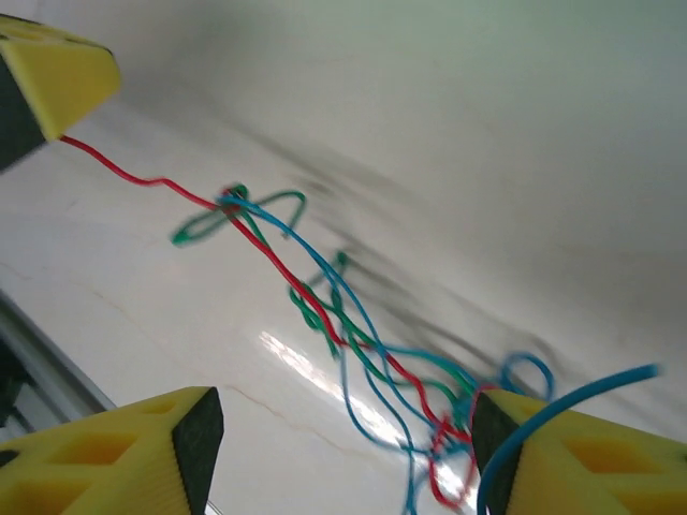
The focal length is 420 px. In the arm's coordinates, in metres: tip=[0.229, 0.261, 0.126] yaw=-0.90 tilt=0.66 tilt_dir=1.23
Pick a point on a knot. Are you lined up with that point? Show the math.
Knot: pixel (348, 324)
Where the gripper would land, going straight down: (437, 348)
Error right in the picture: about -0.045 m
Error up in the picture: about 0.010 m
Picture right, in the arm's axes = (cos(yaw), sin(yaw)) = (cos(-0.90), sin(-0.90)) = (0.622, -0.783)
Picture up, in the arm's axes = (-sin(yaw), cos(yaw)) = (0.783, 0.622)
Move = error right * picture right + error up * picture up = -0.045 * (0.622, -0.783) + 0.010 * (0.783, 0.622) = (-0.020, 0.041) m
Target = tip + move = (0.229, 0.261) + (-0.020, 0.041) = (0.209, 0.302) m
Length of the move = sqrt((-0.020)^2 + 0.041^2) = 0.046 m
Lined up (within 0.02 m)? 0.046 >= 0.02, so no
